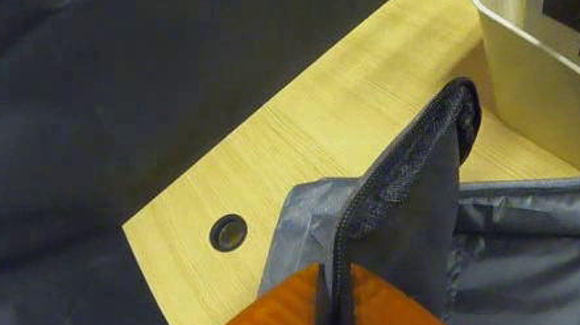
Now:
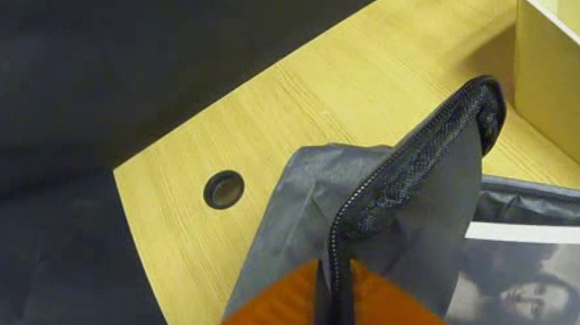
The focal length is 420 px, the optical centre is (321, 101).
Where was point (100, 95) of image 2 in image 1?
[97, 154]
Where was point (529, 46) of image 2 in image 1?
[498, 55]
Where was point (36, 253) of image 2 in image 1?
[59, 310]
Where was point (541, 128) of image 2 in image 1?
[523, 132]
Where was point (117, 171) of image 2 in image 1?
[127, 226]
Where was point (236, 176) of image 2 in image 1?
[239, 219]
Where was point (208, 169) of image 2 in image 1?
[212, 215]
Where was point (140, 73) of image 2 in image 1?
[132, 129]
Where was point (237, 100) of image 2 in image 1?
[231, 144]
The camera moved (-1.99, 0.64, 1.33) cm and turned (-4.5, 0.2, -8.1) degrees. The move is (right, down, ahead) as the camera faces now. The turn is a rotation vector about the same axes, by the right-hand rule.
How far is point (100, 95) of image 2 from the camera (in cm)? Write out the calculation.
In image 1: (97, 154)
Lens distortion: too large to triangulate
Depth by eye ≈ 45.9 cm
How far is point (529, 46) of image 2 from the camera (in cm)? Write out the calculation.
In image 1: (498, 55)
Lens distortion: too large to triangulate
Depth by eye ≈ 37.3 cm
